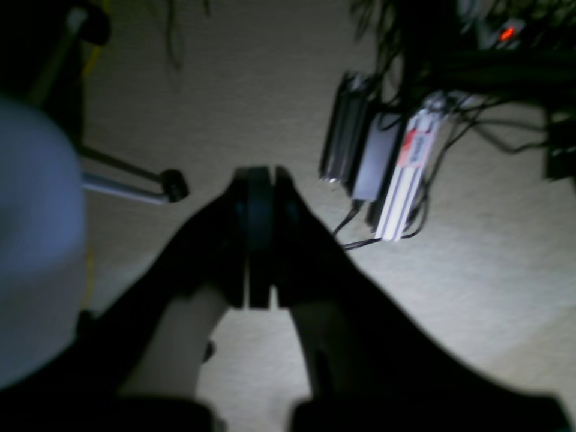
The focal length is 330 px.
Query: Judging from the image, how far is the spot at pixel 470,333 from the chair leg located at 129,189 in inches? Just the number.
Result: 40.5
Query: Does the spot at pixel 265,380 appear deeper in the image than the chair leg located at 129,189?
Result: Yes
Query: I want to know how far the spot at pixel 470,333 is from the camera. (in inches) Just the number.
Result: 39.6
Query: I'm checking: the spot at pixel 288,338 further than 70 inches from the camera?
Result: No
